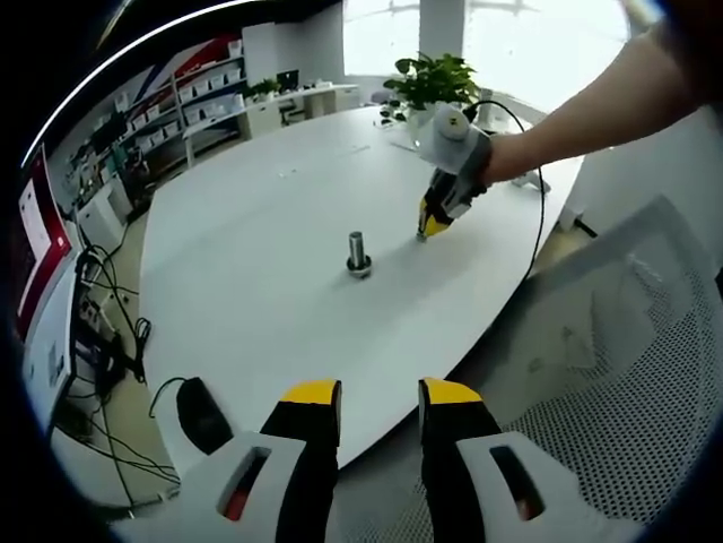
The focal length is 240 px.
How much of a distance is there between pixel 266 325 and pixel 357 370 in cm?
13.8

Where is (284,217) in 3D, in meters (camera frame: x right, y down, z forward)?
(-0.185, -0.114, 0.445)

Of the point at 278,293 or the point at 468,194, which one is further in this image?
the point at 278,293

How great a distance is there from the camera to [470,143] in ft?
0.72

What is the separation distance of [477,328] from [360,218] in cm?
27.8

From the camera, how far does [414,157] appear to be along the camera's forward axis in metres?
0.63

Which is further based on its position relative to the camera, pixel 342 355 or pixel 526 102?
pixel 526 102

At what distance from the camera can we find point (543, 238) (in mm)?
406

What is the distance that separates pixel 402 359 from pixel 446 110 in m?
0.28

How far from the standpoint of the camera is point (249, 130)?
7.364 feet

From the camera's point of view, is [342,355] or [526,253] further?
[526,253]

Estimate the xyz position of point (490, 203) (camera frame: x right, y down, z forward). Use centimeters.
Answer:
(25.8, -16.2, 48.0)

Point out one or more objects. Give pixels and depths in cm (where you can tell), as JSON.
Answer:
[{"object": "black mouse", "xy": [203, 414], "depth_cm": 19.3}, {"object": "potted plant", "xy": [432, 79], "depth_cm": 71.6}, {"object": "mesh chair", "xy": [599, 373]}]

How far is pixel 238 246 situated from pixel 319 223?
6.36 inches

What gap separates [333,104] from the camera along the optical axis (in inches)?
104.08

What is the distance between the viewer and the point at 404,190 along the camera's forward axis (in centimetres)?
50.0

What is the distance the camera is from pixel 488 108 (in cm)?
91.8

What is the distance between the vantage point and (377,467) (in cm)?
18.7
